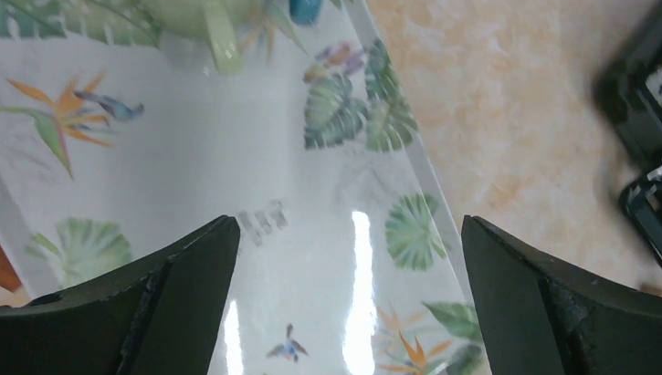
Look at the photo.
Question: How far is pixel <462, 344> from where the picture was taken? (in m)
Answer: 0.376

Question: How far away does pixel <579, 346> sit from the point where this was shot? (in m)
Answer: 0.073

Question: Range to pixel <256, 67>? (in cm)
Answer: 31.5

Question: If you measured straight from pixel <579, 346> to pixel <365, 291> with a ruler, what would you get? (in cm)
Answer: 27.9

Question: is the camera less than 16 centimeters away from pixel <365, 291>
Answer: No.

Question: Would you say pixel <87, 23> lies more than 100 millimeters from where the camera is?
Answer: Yes.

